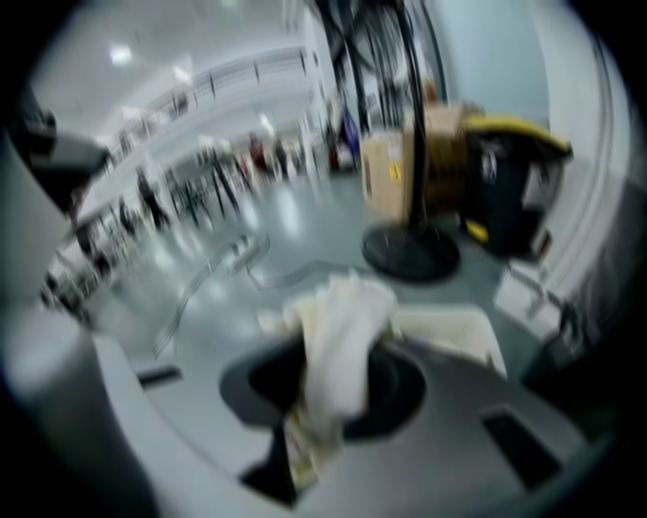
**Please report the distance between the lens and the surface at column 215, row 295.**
0.54 m

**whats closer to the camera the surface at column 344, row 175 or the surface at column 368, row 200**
the surface at column 368, row 200

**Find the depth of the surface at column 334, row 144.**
2.73 m

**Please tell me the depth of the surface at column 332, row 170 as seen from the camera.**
2.75 m

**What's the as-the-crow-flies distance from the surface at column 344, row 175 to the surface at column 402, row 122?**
1.27 m

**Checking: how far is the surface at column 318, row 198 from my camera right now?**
1.45 m

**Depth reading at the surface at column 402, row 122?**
1.40 m

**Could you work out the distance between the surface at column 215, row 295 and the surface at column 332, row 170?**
2.89 m

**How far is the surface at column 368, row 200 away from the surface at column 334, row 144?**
2.48 m

